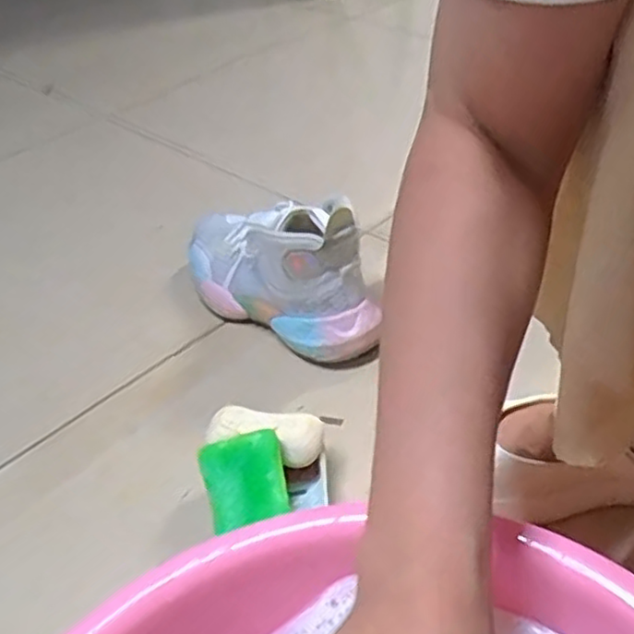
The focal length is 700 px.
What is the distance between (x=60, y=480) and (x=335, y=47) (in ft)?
4.096

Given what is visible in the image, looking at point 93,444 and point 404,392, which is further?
point 93,444

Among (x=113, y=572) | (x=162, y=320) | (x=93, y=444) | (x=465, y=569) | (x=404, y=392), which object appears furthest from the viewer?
(x=162, y=320)

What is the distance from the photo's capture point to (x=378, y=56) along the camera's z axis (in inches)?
69.24

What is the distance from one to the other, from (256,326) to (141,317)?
5.27 inches

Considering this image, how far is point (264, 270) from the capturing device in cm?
71.4

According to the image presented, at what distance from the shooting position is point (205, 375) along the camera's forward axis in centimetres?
73.8

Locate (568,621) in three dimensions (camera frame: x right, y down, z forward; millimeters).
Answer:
(130, 158, 337)

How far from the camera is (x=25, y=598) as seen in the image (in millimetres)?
573

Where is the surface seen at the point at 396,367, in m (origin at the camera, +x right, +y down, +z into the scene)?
(0.035, 0.022, 0.297)

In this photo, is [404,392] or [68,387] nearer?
[404,392]

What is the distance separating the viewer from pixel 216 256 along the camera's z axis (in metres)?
0.808

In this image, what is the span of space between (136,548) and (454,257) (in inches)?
16.35

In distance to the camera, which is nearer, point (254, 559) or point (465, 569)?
point (465, 569)

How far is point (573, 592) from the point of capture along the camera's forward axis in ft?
1.103

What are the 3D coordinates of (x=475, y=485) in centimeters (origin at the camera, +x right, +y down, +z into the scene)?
(5.9, 6.3, 24.9)

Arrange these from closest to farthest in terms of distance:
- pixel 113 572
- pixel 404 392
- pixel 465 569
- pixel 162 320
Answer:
pixel 465 569 < pixel 404 392 < pixel 113 572 < pixel 162 320

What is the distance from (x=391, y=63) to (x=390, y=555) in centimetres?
171.9

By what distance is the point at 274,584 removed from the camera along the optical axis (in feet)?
1.244

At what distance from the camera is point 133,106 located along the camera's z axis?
4.214 feet

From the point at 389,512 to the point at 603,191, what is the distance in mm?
159

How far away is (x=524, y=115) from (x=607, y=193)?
4.8 cm

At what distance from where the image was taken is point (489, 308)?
0.285 metres
